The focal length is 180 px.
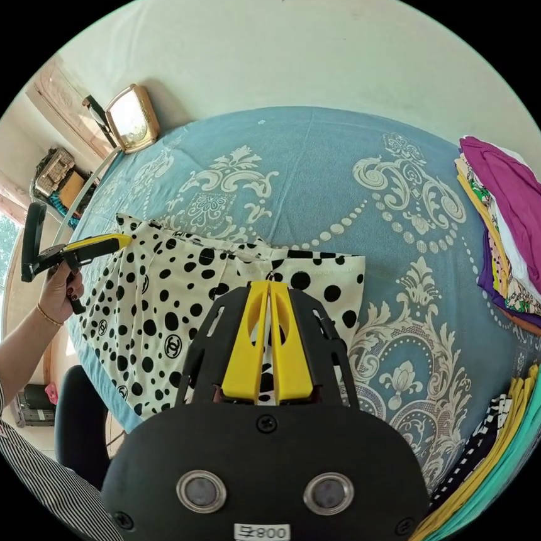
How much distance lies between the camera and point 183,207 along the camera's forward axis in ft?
1.499

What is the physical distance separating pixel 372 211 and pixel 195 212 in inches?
16.57

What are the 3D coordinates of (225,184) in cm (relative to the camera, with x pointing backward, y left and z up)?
(-44.5, 12.1, 23.6)

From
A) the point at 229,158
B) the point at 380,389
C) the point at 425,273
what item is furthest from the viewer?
the point at 229,158

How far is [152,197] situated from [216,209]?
0.346m

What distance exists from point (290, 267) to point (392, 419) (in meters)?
0.302

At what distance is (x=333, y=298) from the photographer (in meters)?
0.247

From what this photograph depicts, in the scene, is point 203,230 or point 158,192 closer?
point 203,230

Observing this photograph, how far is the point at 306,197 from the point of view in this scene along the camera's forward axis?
36.5 centimetres

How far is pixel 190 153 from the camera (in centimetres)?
58.1

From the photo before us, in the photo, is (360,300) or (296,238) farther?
(296,238)

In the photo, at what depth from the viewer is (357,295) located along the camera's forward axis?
24.2 cm

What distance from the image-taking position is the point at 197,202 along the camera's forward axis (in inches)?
17.65

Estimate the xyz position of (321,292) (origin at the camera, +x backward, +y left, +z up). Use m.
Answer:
(-0.253, -0.075, -0.031)

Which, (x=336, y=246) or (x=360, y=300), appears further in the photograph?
(x=336, y=246)

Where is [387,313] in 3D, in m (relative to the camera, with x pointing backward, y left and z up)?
(-0.236, -0.184, -0.063)

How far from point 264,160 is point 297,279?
1.234 feet

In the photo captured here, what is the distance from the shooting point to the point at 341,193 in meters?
0.349

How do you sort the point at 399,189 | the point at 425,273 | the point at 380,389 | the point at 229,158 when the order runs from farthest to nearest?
the point at 229,158
the point at 399,189
the point at 425,273
the point at 380,389

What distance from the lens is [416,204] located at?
301 millimetres

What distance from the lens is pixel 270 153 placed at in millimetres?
453

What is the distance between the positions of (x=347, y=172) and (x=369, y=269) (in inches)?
9.93

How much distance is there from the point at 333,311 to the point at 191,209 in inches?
17.01
